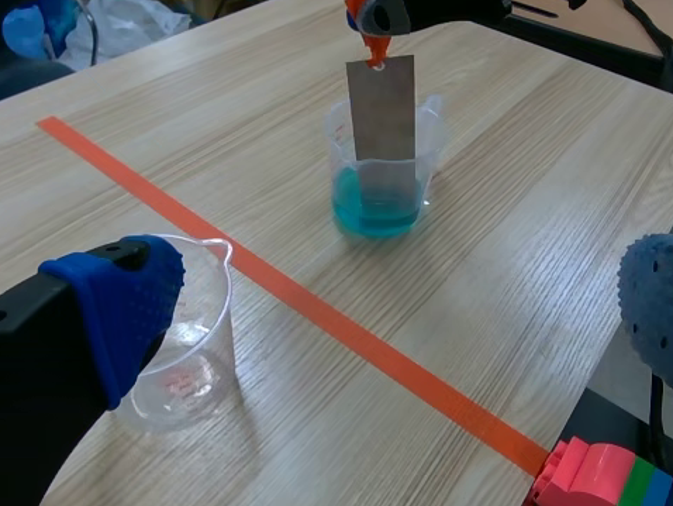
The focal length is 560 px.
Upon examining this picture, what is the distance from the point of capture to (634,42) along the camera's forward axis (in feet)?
2.389

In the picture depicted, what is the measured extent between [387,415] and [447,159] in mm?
262

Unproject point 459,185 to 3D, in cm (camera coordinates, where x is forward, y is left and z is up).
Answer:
(48.3, -10.9, 6.0)

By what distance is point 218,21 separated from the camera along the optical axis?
0.665m

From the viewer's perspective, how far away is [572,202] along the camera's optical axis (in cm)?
47.6

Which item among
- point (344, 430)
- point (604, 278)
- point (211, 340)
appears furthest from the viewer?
point (604, 278)

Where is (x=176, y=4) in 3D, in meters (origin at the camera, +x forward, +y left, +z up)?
(2.112, 0.613, 0.953)

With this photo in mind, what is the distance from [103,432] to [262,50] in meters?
0.454

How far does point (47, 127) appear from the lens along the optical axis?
502mm

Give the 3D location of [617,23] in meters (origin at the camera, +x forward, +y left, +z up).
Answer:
(0.772, -0.407, 0.333)

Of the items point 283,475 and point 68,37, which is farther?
point 68,37

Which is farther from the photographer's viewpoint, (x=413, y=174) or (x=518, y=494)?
(x=413, y=174)

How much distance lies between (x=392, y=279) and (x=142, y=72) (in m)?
0.359

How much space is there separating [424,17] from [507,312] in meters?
0.210

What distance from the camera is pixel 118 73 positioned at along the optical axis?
0.568m

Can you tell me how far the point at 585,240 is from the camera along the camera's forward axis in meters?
0.443

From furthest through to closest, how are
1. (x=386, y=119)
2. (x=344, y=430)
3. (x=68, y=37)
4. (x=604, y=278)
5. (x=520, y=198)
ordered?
(x=68, y=37) > (x=520, y=198) > (x=604, y=278) > (x=386, y=119) > (x=344, y=430)

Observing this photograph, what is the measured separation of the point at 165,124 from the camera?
0.515 meters

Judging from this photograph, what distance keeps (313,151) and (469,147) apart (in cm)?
14.9

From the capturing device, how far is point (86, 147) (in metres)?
0.486

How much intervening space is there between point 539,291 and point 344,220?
15.6cm

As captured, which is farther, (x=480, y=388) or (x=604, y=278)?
(x=604, y=278)

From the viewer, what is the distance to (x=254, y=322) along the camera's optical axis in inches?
14.73
